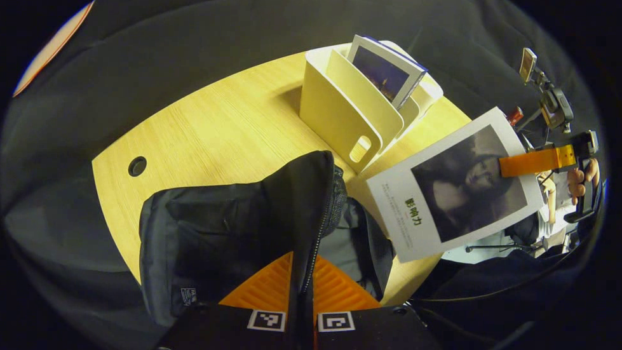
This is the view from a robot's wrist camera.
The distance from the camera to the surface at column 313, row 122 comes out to 46.1 centimetres.
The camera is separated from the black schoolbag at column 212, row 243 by 28.3 centimetres.
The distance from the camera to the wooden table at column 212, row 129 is 44.0 centimetres.
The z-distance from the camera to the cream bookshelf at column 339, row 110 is 36.3 centimetres.
